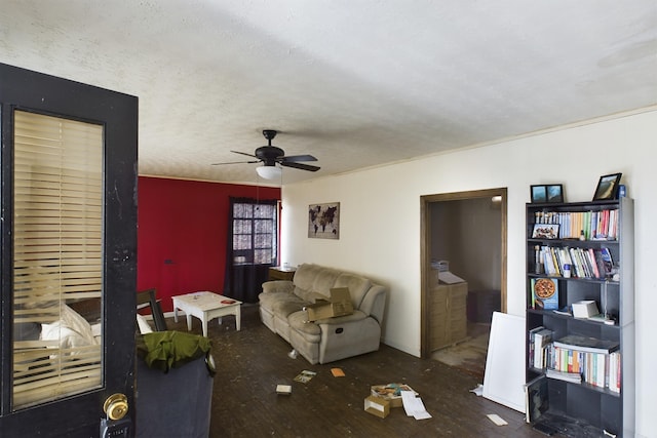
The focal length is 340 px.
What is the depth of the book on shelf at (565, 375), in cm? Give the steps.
Edge pixels: (545, 373), (582, 379)
True size ≈ 28.0 cm
Apparent size = √((582 - 545)² + (379 - 373)²) = 37 px
Depth = focal length × true size / apparent size = 340 × 28.0 / 37 = 257.3 cm
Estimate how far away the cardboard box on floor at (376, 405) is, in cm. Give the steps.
Edge pixels: (363, 407), (390, 407)
True size ≈ 22.0 cm
Apparent size = 390 - 363 = 27 px
Depth = focal length × true size / apparent size = 340 × 22.0 / 27 = 277.0 cm
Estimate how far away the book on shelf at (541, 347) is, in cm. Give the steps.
Edge pixels: (541, 326), (539, 370)
True size ≈ 34.9 cm
Apparent size = √((541 - 539)² + (370 - 326)²) = 44 px
Depth = focal length × true size / apparent size = 340 × 34.9 / 44 = 269.7 cm
